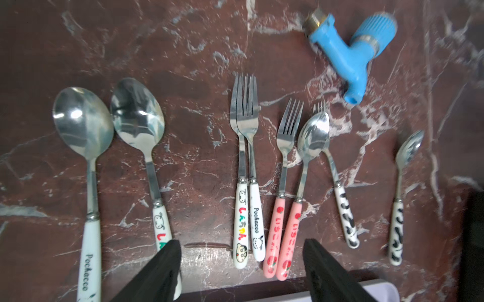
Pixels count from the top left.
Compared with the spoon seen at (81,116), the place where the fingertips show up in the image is lower.
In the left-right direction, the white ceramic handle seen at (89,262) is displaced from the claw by 4.7 inches left.
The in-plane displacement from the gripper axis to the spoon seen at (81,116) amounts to 4.5 inches left and 2.1 inches up.
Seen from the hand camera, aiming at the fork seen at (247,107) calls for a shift up.
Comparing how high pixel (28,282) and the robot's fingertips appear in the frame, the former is lower.
